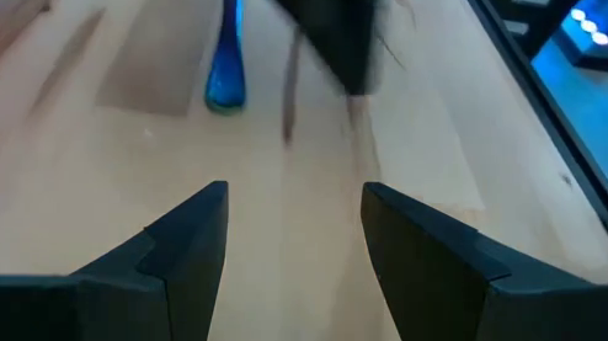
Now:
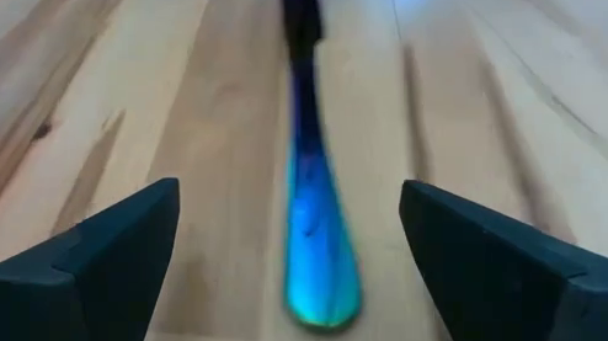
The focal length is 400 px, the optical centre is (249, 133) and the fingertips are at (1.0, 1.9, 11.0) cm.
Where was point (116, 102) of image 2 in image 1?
[99, 1]
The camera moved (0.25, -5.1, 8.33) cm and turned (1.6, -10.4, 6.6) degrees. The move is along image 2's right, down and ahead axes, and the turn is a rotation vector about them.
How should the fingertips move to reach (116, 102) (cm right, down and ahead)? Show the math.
Match in image 1: (99, 1)
Lens distortion: small
Without the rotation = (99, 1) rotated by (-1.6, 10.4, -6.6) degrees = (166, 33)
Parallax in y = 33 - 102 = -69 px
Pixels from centre = 33 - 133 = -100 px
Depth = (focal length * move down - pixels from centre * move ahead) / parallax = (400 * (-5.1) - (-100) * 8.33) / (-69) = (-2040 - (-833)) / (-69) = -1207 / (-69) = 17.5 cm
Right of the camera = (x - centre x) * depth / focal length = (116 - 249) * 17.5 / 400 = -5.8 cm
Down from the camera = (y - centre y) * depth / focal length = (102 - 133) * 17.5 / 400 = -1.4 cm
From the fingertips = (right, down, depth) - fingertips = (-5.8, -1.4, 17.5) - (1.0, 1.9, 11.0) = (-6.8, -3.3, 6.5) cm
Between the fingers? no
